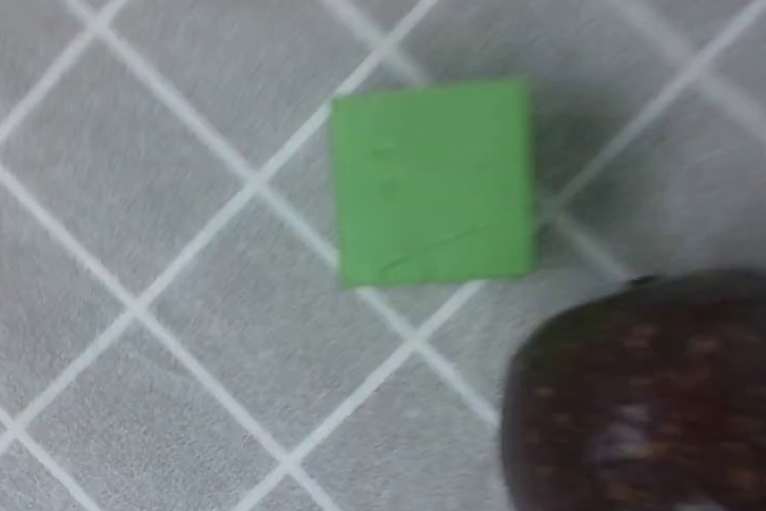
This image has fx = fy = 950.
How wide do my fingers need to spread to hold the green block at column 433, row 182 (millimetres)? Roughly 35mm
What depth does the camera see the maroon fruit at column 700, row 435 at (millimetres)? Roughly 141mm
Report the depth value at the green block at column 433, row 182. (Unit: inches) Roughly 6.6in
